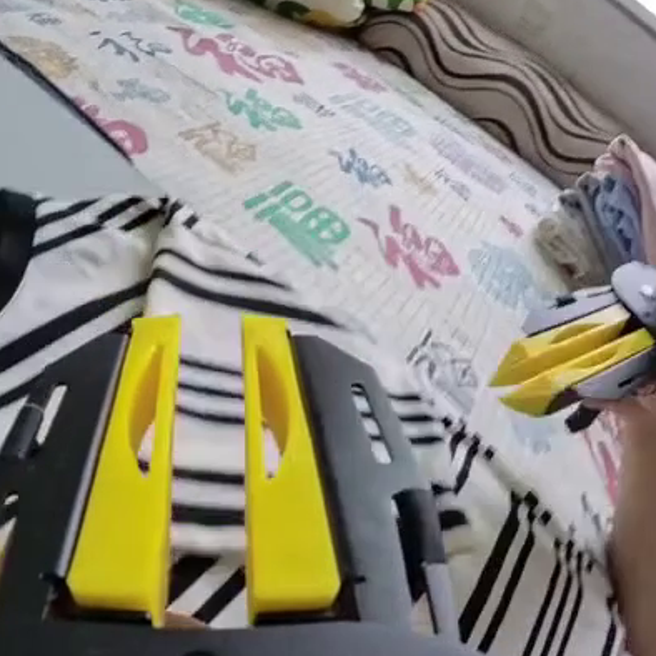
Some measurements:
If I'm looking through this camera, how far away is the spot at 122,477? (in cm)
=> 7.3 centimetres.
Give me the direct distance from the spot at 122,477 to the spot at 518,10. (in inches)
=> 66.5 inches.
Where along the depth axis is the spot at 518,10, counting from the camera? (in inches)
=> 49.0 inches.
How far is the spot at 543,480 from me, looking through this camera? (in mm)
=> 392 millimetres.
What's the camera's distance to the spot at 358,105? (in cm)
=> 77.4 centimetres.
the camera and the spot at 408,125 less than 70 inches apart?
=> Yes.
